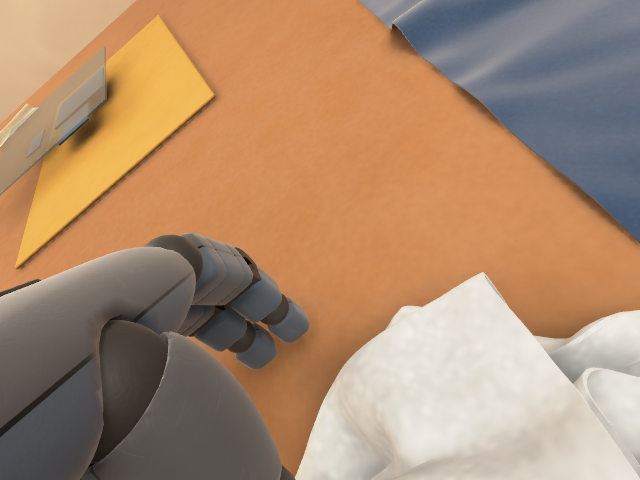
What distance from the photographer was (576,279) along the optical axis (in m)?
0.15

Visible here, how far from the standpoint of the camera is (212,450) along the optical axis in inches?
2.62

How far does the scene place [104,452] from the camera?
0.06 meters

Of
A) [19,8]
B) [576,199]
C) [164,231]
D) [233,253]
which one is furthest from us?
[19,8]

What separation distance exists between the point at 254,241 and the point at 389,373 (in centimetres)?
15.2

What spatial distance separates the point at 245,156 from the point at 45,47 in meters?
2.68

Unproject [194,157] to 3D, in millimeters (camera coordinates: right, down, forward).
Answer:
(-119, -78, 380)

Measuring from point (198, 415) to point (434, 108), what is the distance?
0.740 feet

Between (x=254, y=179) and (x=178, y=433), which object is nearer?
(x=178, y=433)

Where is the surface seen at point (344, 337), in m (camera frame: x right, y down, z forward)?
(0.011, 0.045, 0.186)

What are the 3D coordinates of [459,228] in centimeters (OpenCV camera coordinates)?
(6.5, -0.5, 18.7)

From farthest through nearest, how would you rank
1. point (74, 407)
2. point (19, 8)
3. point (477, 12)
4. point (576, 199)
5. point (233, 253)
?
point (19, 8)
point (477, 12)
point (576, 199)
point (233, 253)
point (74, 407)

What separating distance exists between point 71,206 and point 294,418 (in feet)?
1.38

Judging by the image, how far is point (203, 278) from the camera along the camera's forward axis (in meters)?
0.12

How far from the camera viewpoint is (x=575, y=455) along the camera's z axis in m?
0.08

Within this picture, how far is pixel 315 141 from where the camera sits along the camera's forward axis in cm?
28.9

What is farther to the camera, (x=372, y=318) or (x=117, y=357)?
(x=372, y=318)

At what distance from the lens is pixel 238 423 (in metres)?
0.07

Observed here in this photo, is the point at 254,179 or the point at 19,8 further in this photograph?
the point at 19,8

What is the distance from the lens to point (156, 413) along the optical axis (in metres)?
0.06

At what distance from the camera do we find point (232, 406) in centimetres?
7.2

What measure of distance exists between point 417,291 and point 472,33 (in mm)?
187
